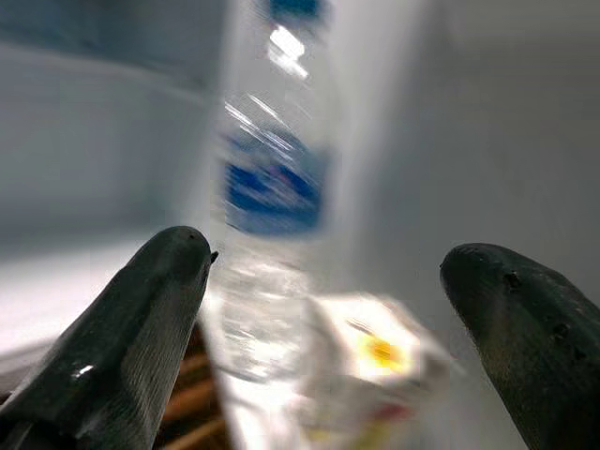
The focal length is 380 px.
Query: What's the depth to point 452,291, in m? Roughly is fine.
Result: 0.10 m
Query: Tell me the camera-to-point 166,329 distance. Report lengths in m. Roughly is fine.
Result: 0.07 m
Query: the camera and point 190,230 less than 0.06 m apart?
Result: no
